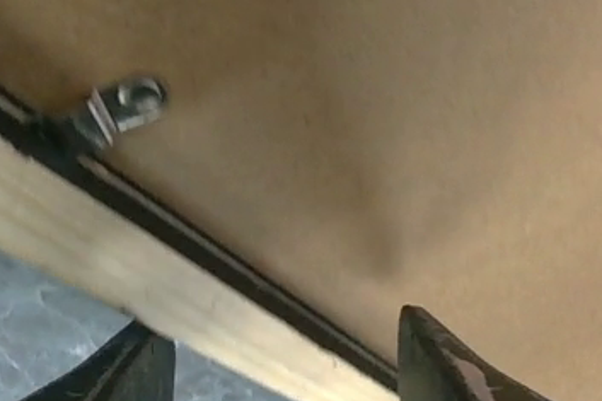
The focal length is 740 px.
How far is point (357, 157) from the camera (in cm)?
12.6
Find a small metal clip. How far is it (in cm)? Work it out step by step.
Pixel: (127, 103)
Edge pixels: (72, 136), (161, 82)
Span in the image = √((161 - 72)² + (136 - 82)²) = 104 px
True span ≈ 1.4 cm
Depth = focal length × true span / span in the image = 740 × 1.4 / 104 = 10.0 cm
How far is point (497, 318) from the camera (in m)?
0.182
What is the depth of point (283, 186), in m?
0.125
